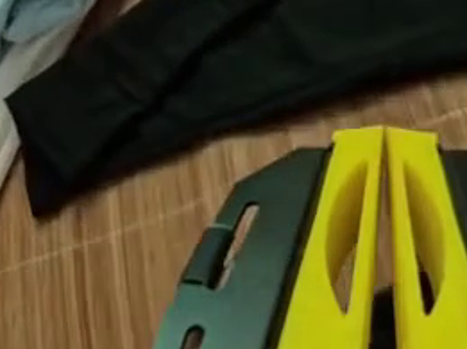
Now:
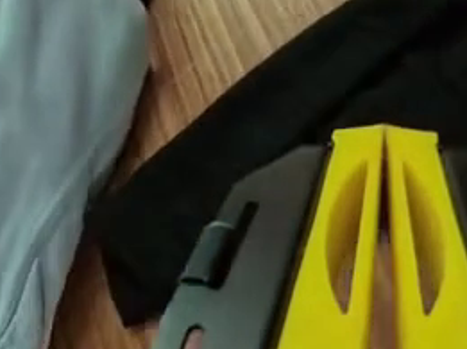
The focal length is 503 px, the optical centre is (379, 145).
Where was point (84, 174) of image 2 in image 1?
out of view
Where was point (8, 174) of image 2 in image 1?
out of view
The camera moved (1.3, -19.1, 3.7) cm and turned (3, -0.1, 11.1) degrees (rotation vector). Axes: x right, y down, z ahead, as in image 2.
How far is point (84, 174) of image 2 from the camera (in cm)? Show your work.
Same point in image 1: out of view, so can't triangulate
Depth by eye ≈ 31.1 cm
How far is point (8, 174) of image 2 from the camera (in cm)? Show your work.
Same point in image 1: out of view, so can't triangulate
Depth by eye ≈ 28.7 cm
